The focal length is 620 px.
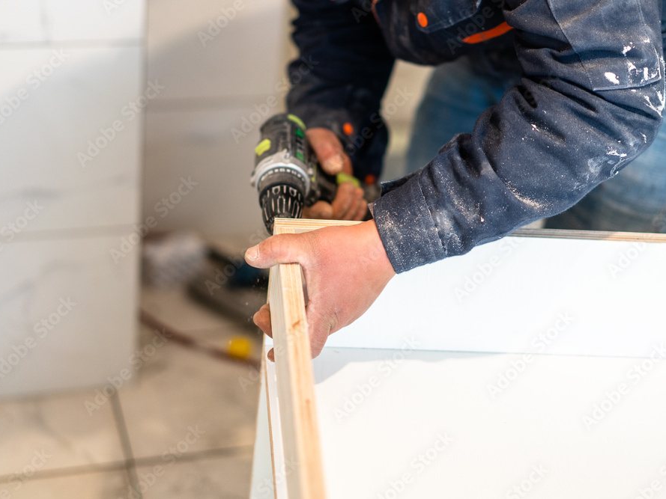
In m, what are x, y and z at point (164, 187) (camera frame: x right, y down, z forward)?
(-0.47, -0.17, 1.73)

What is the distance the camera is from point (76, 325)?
1319mm

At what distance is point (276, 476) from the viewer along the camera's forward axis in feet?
2.09

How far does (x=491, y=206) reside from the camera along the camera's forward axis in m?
0.61

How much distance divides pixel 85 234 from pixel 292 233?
2.46 ft

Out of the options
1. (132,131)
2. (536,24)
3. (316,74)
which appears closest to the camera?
(536,24)

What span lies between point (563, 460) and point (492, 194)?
288 mm

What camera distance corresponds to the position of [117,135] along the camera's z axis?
1151mm

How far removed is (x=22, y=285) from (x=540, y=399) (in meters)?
1.01

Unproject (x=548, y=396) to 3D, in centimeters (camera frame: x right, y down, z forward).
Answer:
(25, 17, 73)

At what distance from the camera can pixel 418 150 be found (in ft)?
4.01

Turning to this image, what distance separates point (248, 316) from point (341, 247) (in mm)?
843

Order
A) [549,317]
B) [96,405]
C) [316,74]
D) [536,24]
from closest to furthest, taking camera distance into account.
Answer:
[536,24] → [549,317] → [316,74] → [96,405]

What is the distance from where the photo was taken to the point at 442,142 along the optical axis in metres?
1.16

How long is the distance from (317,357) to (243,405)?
74 cm

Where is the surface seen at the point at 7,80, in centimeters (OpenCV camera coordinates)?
(-55, -29, 105)

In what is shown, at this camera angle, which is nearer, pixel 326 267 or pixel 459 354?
pixel 326 267

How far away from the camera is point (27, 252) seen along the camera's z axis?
121 centimetres

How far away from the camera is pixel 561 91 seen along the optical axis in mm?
589

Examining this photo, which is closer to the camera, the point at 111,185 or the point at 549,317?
the point at 549,317

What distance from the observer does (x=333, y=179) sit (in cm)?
90

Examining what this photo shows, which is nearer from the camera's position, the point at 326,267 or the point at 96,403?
the point at 326,267

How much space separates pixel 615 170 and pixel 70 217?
980 millimetres
